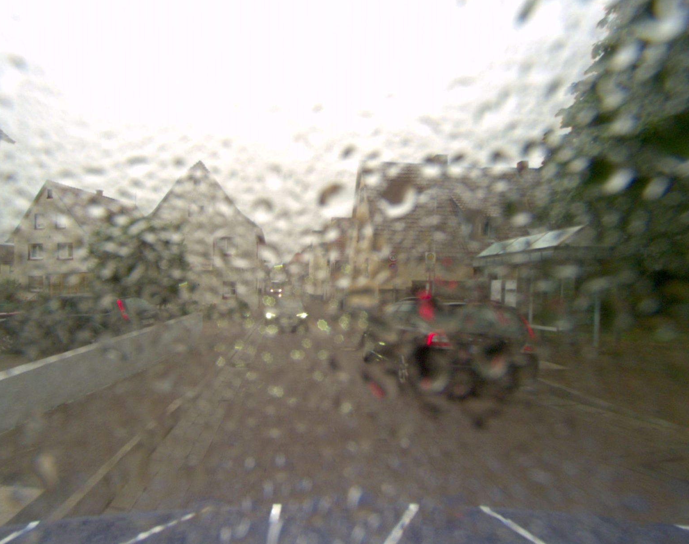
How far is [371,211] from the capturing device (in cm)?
2613

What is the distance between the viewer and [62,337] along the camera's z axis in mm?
8285

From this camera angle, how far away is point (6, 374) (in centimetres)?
716

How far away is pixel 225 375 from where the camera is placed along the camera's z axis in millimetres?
7781

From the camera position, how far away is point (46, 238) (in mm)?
30891

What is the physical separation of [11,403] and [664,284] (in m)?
25.8

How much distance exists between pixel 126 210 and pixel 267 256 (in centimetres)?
1680

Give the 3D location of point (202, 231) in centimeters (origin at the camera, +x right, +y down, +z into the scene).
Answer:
(-929, -264, 2533)

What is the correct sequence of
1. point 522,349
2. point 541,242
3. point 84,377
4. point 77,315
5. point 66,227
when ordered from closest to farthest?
point 84,377
point 522,349
point 77,315
point 541,242
point 66,227

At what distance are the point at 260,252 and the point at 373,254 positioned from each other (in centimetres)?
948

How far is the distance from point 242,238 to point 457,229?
13317 millimetres

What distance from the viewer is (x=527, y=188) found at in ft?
97.0

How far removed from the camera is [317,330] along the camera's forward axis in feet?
58.2

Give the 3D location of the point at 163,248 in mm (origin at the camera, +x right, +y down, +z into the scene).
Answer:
(-5391, -701, 11355)

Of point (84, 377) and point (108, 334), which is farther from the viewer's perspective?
point (108, 334)

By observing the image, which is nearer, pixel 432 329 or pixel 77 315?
pixel 432 329

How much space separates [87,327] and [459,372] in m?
7.68

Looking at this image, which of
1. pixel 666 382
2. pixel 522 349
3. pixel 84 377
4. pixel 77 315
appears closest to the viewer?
pixel 84 377

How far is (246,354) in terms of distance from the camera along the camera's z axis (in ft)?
35.3

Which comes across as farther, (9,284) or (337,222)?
(337,222)

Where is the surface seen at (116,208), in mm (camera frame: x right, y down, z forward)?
(-22224, -6243, 36914)

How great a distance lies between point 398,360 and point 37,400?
5185 millimetres

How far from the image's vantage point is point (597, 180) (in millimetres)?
10470
